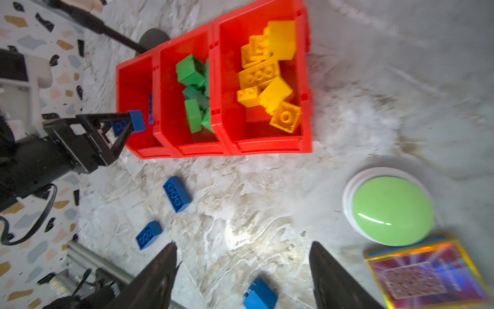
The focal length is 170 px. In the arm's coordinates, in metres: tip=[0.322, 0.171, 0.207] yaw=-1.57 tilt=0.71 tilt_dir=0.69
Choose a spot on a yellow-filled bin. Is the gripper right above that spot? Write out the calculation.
Yellow-filled bin: pixel (266, 147)
Going straight down, the gripper lands at: (301, 195)
Error right in the image ≈ -0.040 m
Error up in the image ≈ 0.067 m
Image right, in the arm's axes = (cos(yaw), sin(yaw)) = (cos(-1.57), sin(-1.57)) = (0.001, -1.000)
Image up, in the arm's axes = (-sin(yaw), cos(yaw)) = (1.000, 0.001)
Move = error right × image right + error up × image up = -0.040 × (0.001, -1.000) + 0.067 × (1.000, 0.001) = (0.067, 0.040) m
Target = tip + move = (0.322, 0.171) + (0.067, 0.040) = (0.389, 0.211) m
Length of the move = √(0.067² + 0.040²) = 0.078 m
Lined up (within 0.02 m)? 0.078 ≥ 0.02, so no
